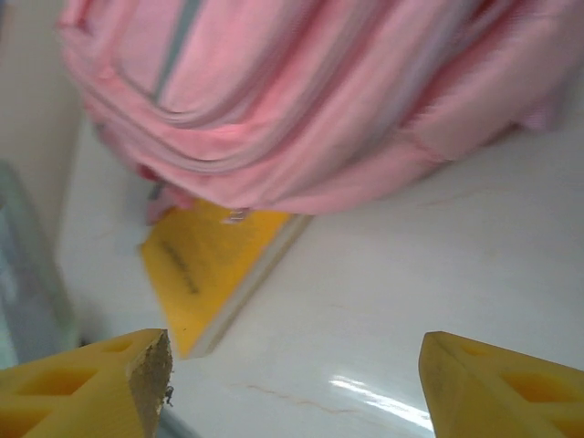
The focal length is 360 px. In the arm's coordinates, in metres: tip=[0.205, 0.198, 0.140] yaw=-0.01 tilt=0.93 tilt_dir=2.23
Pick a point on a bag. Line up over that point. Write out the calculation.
Bag: pixel (311, 107)
Spot straight below the gripper: (449, 320)
Gap right in the picture ~ -0.032 m
Gap up in the picture ~ 0.102 m
Picture right, in the arm's axes = (cos(yaw), sin(yaw)) = (cos(-0.01), sin(-0.01)) = (1.000, -0.010)
Picture up, in the arm's axes = (-sin(yaw), cos(yaw)) = (0.010, 1.000)
Move = gap right * picture right + gap up * picture up = -0.032 * (1.000, -0.010) + 0.102 * (0.010, 1.000) = (-0.031, 0.102) m
Goal = tip + move = (0.205, 0.198) + (-0.031, 0.102) = (0.174, 0.300) m
Length of the move = sqrt((-0.031)**2 + 0.102**2) = 0.107 m
Lined up before moving (within 0.02 m)? 0.107 >= 0.02, so no
